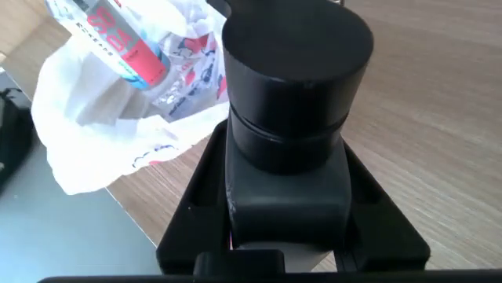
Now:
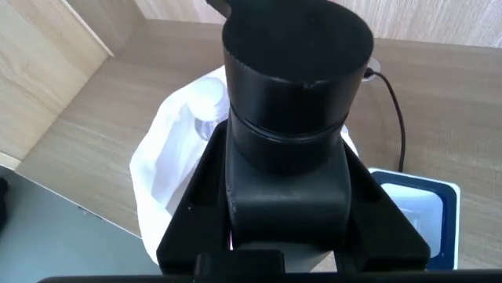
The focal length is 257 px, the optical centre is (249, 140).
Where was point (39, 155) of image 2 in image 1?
[21, 53]
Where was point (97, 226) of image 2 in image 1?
hidden
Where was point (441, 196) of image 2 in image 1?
hidden
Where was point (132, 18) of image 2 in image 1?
out of view
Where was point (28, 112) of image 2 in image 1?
[10, 8]
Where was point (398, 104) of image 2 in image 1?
hidden
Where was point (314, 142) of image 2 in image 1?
on the gripper
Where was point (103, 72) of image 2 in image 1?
out of view
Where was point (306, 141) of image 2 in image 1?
on the gripper
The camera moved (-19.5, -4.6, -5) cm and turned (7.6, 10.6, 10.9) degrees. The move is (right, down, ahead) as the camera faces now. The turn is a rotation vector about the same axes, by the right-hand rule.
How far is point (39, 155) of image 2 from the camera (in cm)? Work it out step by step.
Same point in image 1: (21, 53)
Lens distortion: small
With the camera's turn undone = (21, 53) rotated by (-7.6, -10.6, -10.9) degrees = (-86, 132)
Shift in x = -86 - 39 = -125 px
Pixels from centre = -86 - 249 = -335 px
Depth = (focal length * move right - pixels from centre * move ahead) / shift = (257 * (-19.5) - (-335) * (-5)) / (-125) = (-5011.5 - 1675) / (-125) = -6686.5 / (-125) = 53.5 cm
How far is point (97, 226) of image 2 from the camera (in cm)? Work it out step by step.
Same point in image 1: hidden, so can't triangulate
Depth by eye ~ 122.3 cm
